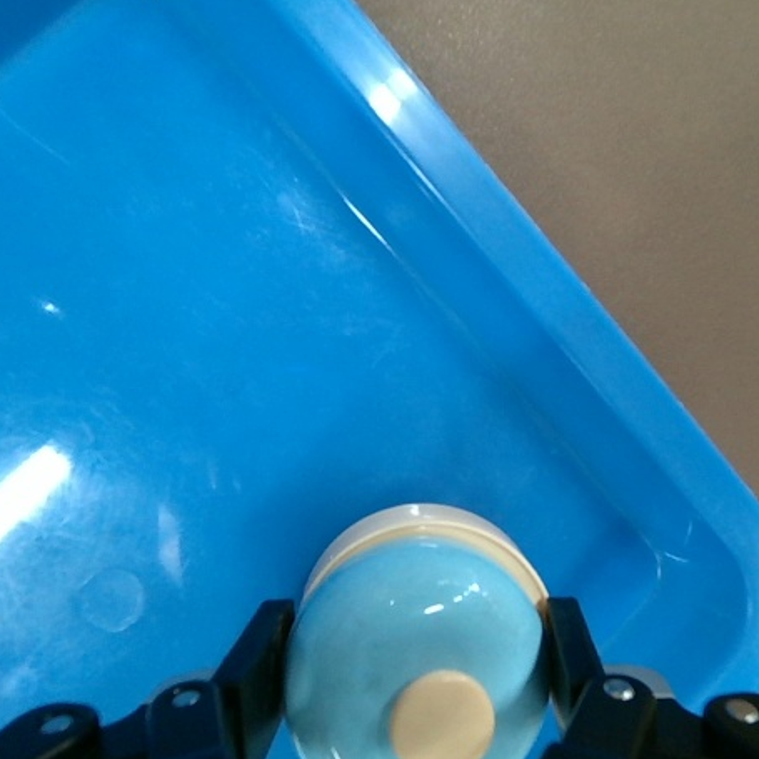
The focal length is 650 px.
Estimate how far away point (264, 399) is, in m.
0.17
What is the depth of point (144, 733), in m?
0.11
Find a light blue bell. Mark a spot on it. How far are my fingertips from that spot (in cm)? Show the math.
Where the fingertips would meet: pixel (418, 626), depth ≈ 16.4 cm
Light blue bell: pixel (407, 614), depth ≈ 13.2 cm
Forward = object depth − fingertip depth = 13.2 − 16.4 = -3.2 cm
Right of the fingertips ≈ 0.0 cm
Down from the fingertips ≈ -1.4 cm
Straight-line distance = √(forward² + right² + down²) = √((-3.2)² + 0.0² + (-1.4)²) = 3.5 cm
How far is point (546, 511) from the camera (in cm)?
18.4
